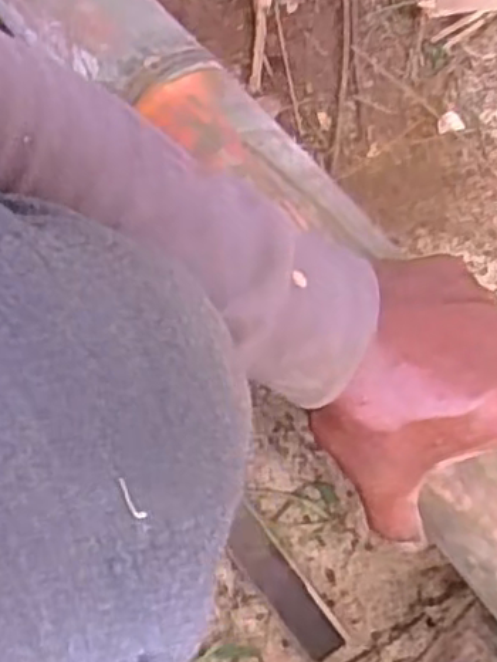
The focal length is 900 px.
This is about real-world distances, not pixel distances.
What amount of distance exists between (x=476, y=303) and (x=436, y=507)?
93 millimetres

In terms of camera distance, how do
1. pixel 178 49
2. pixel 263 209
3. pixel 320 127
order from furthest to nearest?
1. pixel 320 127
2. pixel 178 49
3. pixel 263 209

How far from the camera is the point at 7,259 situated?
0.195 m

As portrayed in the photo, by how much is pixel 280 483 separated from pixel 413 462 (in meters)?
0.204

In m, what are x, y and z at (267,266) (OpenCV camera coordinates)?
(0.007, -0.024, 0.335)

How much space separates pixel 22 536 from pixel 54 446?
0.060 ft

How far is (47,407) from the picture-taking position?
179mm

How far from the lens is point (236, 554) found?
1.828 ft

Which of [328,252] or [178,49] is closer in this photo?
[328,252]

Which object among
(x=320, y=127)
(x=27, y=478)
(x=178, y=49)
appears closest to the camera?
(x=27, y=478)

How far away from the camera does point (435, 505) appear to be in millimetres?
407

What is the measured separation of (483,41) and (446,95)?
0.182 ft

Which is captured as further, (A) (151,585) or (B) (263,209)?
(B) (263,209)

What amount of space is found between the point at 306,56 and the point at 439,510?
394 millimetres

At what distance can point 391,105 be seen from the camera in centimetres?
66.7

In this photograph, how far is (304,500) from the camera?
1.886 ft

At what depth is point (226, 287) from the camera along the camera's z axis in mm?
320

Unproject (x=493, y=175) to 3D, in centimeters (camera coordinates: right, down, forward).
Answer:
(17.8, -11.3, 65.8)

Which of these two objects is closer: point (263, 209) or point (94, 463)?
point (94, 463)

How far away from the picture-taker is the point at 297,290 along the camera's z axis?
13.62 inches

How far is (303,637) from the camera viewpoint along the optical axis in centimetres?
53.6

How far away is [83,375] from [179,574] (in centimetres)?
4.9

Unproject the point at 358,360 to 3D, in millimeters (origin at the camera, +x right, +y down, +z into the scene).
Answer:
(44, 11, 363)
